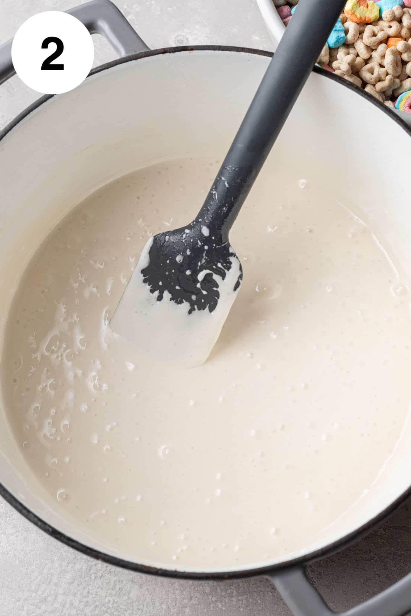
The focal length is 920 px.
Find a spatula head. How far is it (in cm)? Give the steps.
Position in the image: (180, 295)
Endpoints: (149, 354), (212, 232)
Apparent size = √((212 − 149)² + (354 − 232)²) = 137 px
True size ≈ 7.8 cm
Distance = focal length × true size ÷ apparent size = 920 × 7.8 ÷ 137 = 52.4 cm
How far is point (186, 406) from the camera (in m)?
0.534
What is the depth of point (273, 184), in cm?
58.1
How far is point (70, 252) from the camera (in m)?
0.571
